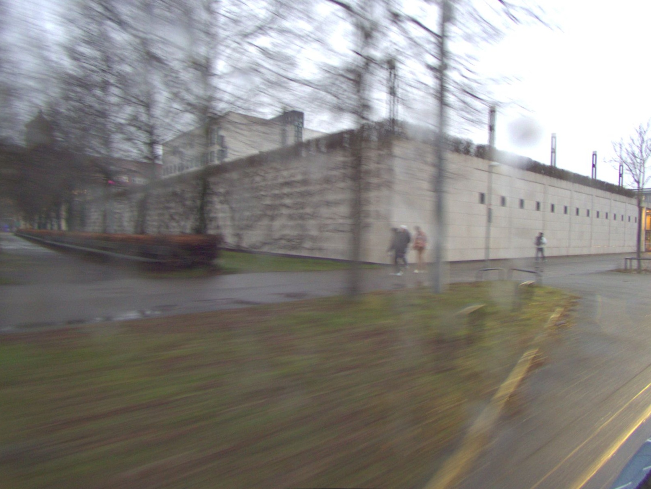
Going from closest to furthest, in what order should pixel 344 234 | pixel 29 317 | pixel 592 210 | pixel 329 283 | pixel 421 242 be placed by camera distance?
pixel 29 317, pixel 329 283, pixel 421 242, pixel 344 234, pixel 592 210

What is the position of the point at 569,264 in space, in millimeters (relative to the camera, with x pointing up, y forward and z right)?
(-996, 20548, 12617)

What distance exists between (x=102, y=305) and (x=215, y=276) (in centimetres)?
436

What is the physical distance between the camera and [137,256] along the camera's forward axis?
12.6 m

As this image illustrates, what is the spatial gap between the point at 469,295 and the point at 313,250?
540 inches

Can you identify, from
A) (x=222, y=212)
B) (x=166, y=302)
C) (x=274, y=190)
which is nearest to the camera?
(x=166, y=302)

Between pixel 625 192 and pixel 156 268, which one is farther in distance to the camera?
pixel 625 192

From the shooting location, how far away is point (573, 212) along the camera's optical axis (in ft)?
98.8

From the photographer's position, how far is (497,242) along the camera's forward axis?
2319 cm

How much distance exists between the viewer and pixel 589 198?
32151 mm

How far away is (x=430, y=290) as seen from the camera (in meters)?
9.65

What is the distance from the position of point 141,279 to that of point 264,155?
17536 millimetres

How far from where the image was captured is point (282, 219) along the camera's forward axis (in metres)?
24.3

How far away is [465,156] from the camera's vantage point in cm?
2071

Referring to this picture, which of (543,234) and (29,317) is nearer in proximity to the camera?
(29,317)

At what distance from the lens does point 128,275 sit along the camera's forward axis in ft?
37.3

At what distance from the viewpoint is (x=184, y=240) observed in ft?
39.8

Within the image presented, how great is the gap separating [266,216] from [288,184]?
3.06 meters

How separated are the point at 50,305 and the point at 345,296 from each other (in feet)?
17.2

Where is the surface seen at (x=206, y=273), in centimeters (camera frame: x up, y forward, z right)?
(-83, 1222, -358)

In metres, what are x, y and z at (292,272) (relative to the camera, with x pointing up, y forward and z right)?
(-0.89, 13.26, -1.06)

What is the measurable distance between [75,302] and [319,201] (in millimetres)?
14922
